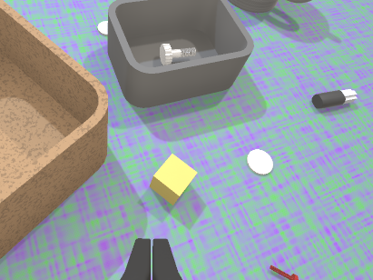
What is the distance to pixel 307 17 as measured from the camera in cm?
37.5

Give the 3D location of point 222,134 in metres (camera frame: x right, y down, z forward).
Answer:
(0.031, -0.005, 0.268)

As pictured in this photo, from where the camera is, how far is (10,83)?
23.8 cm

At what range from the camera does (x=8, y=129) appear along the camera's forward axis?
0.220 m

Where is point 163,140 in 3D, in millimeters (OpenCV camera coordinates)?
(-19, 0, 251)

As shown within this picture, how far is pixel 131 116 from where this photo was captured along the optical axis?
25.5 cm

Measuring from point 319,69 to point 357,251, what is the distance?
7.16 inches

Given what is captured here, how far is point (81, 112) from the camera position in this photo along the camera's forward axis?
222 millimetres

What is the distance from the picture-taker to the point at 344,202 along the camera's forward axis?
0.265 meters

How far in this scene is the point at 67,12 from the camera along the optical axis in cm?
29.3

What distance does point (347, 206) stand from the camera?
0.864 ft

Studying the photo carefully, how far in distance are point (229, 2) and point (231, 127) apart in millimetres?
171

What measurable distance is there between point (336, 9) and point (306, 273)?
32.2 centimetres

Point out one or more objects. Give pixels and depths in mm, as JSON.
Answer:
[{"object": "cube", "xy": [172, 179], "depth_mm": 213}, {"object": "plug", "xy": [333, 98], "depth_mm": 301}, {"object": "tray", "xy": [180, 29], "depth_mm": 309}, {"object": "coin", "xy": [260, 162], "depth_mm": 261}, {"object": "bolt", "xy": [291, 277], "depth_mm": 220}]
